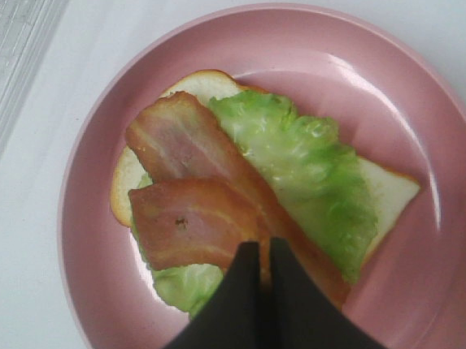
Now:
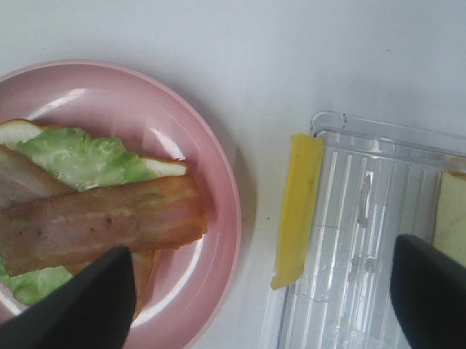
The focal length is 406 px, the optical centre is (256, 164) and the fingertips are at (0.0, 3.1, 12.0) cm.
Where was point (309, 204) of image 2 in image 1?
out of view
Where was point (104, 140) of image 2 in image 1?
[315, 120]
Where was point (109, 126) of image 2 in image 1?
[318, 105]
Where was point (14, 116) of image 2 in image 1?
[213, 67]
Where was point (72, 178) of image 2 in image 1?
[262, 159]
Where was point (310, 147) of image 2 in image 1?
out of view
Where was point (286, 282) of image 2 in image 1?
out of view
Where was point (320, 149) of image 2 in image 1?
out of view
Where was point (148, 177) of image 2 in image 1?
[361, 185]
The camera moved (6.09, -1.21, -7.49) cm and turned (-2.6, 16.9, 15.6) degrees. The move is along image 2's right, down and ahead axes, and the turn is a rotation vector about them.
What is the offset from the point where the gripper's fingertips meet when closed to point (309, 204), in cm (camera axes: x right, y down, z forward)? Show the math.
Match in image 1: out of view, so can't triangulate
Estimated depth ~ 24.6 cm
Right of the camera = (x - centre x) * depth / focal length = (309 - 256) * 24.6 / 406 = 3.2 cm
Down from the camera = (y - centre y) * depth / focal length = (204 - 164) * 24.6 / 406 = 2.4 cm
From the fingertips = (right, down, depth) - fingertips = (3.2, 2.4, 24.6) - (0.0, 3.1, 12.0) = (3.2, -0.7, 12.6) cm
Between the fingers? no
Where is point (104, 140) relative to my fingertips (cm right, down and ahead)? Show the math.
Match in image 1: (315, 120)
Lens distortion: small
Without the rotation = (315, 120) rotated by (2.6, -16.9, -15.6) degrees = (179, 103)
Parallax in x = 179 - 104 = 75 px
Pixels from centre = 179 - 256 = -77 px
Depth = (focal length * move right - pixels from centre * move ahead) / parallax = (406 * 6.09 - (-77) * (-7.49)) / 75 = (2472.54 - 576.73) / 75 = 1895.81 / 75 = 25.3 cm
Right of the camera = (x - centre x) * depth / focal length = (104 - 256) * 25.3 / 406 = -9.5 cm
Down from the camera = (y - centre y) * depth / focal length = (140 - 164) * 25.3 / 406 = -1.5 cm
From the fingertips = (right, down, depth) - fingertips = (-9.5, -1.5, 25.3) - (0.0, 3.1, 12.0) = (-9.5, -4.6, 13.3) cm
Between the fingers? no
